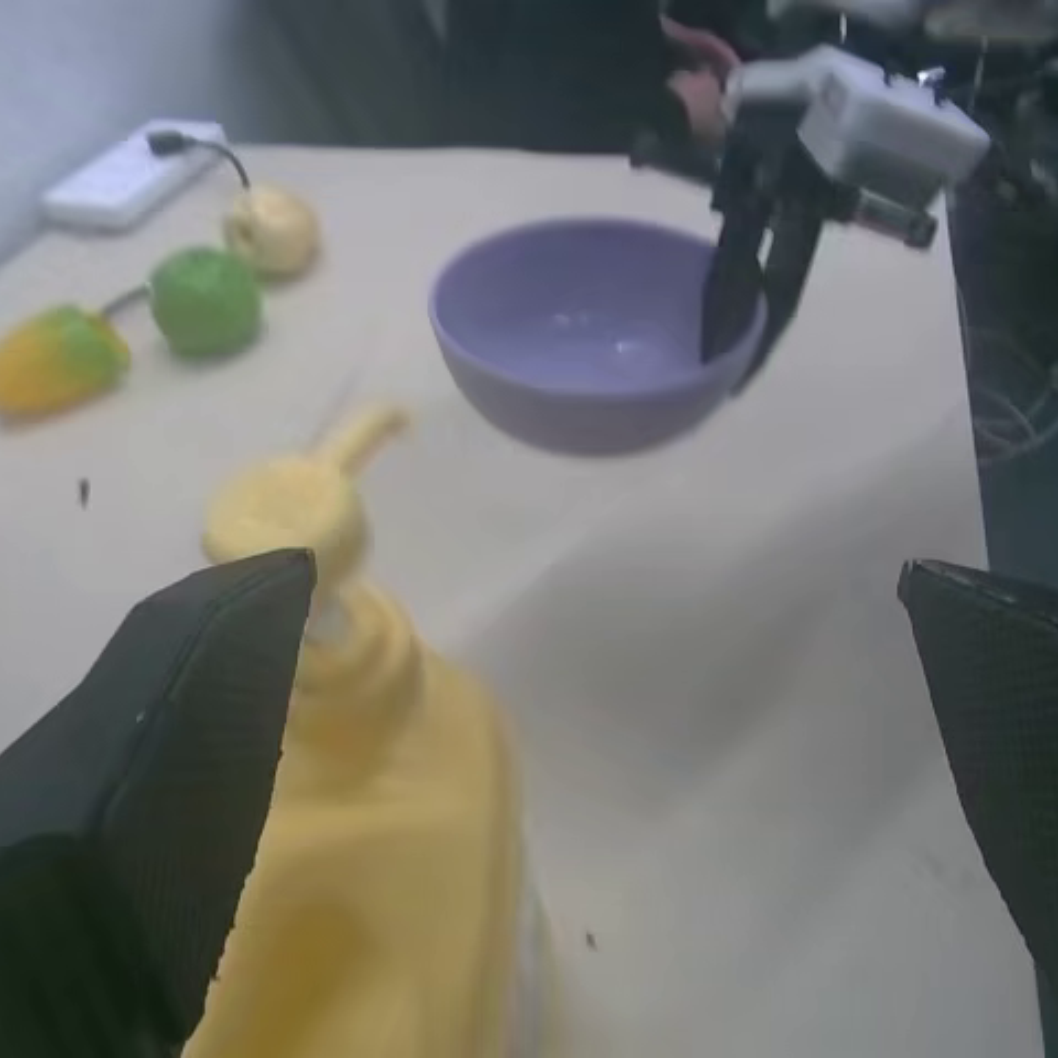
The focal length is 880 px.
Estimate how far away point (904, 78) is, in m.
0.267
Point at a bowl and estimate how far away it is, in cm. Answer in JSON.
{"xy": [585, 331], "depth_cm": 36.0}
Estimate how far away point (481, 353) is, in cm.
33.7
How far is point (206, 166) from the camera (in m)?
0.796
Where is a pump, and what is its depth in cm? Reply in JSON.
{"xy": [298, 508], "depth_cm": 15.2}
